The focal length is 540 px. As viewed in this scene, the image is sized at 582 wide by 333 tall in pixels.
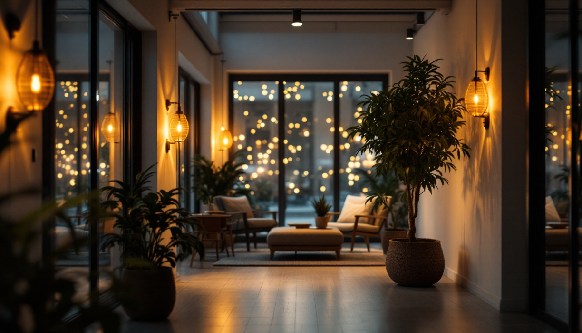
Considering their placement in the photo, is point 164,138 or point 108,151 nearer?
point 108,151

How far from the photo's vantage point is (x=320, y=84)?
10246 mm

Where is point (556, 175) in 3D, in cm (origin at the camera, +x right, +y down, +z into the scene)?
(199, 6, 404)

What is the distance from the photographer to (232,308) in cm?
473

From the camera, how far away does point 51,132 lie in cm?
368

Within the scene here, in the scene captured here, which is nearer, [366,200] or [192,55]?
[366,200]

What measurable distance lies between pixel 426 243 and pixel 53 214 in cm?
428

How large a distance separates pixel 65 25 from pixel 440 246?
4.07 m

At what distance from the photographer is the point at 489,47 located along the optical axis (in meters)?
4.92

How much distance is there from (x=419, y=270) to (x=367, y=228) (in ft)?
9.80

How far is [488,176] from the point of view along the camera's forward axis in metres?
4.95

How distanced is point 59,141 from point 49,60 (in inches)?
24.6

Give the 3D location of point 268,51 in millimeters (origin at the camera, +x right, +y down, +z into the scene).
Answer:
(-408, -2077, 9892)

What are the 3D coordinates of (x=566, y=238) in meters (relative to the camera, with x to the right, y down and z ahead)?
(2.01, 0.52, 3.93)

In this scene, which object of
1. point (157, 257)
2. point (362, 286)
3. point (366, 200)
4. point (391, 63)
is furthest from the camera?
point (391, 63)

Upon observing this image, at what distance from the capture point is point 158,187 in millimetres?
5806

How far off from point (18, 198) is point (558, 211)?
368cm

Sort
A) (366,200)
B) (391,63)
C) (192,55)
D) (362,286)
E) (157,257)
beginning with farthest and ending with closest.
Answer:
(391,63) > (192,55) > (366,200) > (362,286) > (157,257)

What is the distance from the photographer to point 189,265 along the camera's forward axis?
7.27 m

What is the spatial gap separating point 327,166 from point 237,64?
250cm

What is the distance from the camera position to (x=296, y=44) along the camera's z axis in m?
9.87

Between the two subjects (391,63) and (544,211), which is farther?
(391,63)

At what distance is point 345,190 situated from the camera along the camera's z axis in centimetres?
1018
